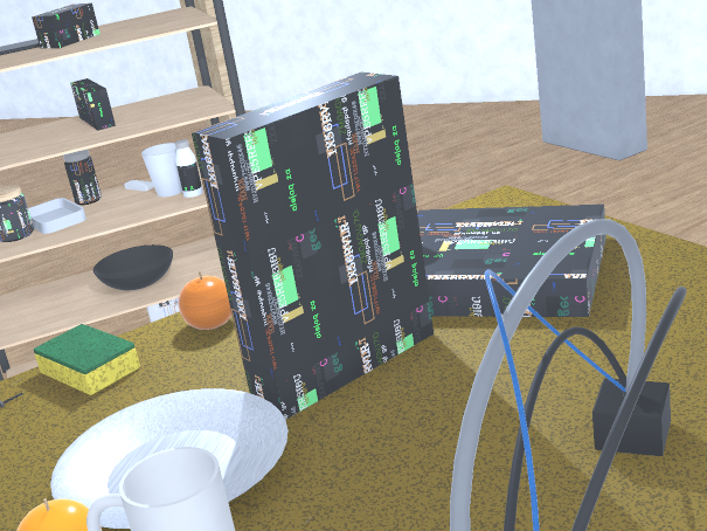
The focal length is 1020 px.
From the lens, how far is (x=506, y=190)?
4.856 feet

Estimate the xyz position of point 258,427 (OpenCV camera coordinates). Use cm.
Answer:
(-9.0, 15.3, 96.7)

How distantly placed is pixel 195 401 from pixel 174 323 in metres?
0.234

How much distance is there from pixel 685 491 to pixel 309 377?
1.212 ft

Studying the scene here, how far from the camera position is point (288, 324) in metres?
0.972

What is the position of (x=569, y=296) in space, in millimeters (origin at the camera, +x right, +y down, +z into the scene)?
(230, 33, 1089)

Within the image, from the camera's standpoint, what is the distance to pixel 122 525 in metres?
0.843

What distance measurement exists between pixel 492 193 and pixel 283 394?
0.603 meters

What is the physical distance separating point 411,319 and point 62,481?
15.29 inches

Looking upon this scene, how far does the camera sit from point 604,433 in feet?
2.832

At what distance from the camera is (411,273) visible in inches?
42.06

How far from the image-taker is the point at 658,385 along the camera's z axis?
34.51 inches

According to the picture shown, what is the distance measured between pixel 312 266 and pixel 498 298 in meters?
0.244

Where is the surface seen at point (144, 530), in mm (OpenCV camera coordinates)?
(-153, 193, 744)

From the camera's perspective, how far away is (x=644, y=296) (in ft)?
2.731

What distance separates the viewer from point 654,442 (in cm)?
84.8

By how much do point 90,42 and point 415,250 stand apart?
1357 millimetres

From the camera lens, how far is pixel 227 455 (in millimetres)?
948
